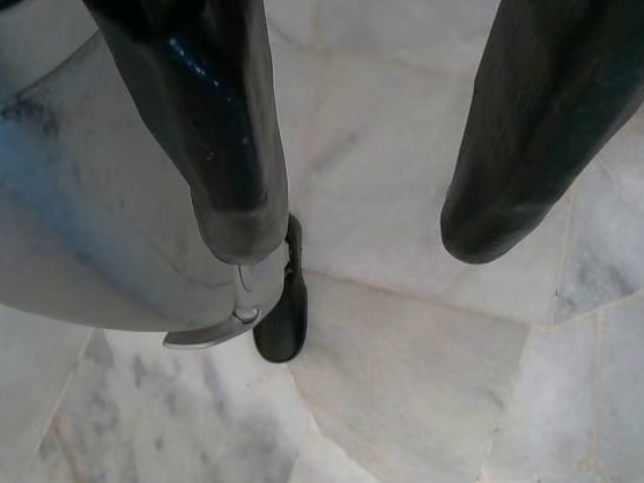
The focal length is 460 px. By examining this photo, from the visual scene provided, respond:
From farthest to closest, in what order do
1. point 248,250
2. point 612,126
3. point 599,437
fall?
point 599,437 → point 248,250 → point 612,126

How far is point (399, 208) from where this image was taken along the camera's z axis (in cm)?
60.2

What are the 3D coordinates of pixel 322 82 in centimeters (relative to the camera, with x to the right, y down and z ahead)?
(0.0, -21.8, 62.7)

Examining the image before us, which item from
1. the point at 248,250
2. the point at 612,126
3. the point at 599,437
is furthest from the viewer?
the point at 599,437

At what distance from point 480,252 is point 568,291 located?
57.3cm

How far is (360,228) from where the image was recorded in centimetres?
60.2

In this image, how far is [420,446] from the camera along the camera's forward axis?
56.3 centimetres

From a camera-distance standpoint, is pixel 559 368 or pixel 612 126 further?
pixel 559 368

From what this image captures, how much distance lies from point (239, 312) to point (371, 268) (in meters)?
0.365

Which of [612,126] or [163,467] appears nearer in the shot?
[612,126]

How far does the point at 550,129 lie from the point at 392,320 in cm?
54.1

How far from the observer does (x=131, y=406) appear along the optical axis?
0.583 meters

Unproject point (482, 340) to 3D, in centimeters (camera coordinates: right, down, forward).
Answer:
(20.7, 12.8, 57.8)

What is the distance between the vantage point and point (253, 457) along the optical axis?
0.568m

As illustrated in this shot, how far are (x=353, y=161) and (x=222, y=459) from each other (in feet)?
1.380

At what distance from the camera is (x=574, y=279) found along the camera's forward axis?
58.7 cm

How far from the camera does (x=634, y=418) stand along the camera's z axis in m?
0.560

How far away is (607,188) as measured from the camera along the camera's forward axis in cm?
60.2

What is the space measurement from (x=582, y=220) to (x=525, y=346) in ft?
0.608

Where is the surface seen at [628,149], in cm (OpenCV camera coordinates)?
(41.7, -12.5, 60.8)

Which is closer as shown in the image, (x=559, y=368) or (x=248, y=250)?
(x=248, y=250)

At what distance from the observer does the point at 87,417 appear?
583 mm

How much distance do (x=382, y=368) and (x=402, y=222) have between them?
19.1 cm
